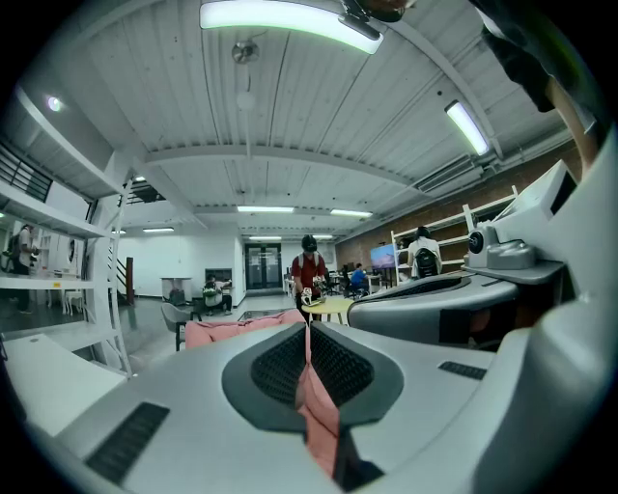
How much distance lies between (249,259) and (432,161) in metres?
5.607

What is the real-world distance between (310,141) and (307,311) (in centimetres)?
224.8

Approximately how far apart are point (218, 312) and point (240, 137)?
4.197m

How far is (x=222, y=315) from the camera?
135.59 inches

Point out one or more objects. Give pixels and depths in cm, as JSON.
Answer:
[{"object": "pink chair", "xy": [227, 332], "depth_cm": 62.7}]

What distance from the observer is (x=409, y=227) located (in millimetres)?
3819

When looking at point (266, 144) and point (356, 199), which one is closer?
point (266, 144)

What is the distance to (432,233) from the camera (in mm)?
3148

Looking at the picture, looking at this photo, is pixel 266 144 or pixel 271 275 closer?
pixel 266 144

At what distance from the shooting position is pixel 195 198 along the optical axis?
2.883 meters

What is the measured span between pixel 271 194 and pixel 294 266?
2.166 metres

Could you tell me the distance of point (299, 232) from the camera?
5126 millimetres

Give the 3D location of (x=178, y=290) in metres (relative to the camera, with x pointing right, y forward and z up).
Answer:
(-3.596, 3.185, -1.142)

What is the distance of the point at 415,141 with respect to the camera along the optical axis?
1.695m

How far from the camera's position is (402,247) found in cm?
342.5

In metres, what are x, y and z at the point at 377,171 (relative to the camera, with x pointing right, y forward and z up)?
(1.285, 2.395, 1.471)

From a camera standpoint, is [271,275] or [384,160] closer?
[384,160]

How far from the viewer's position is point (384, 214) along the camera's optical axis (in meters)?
4.640
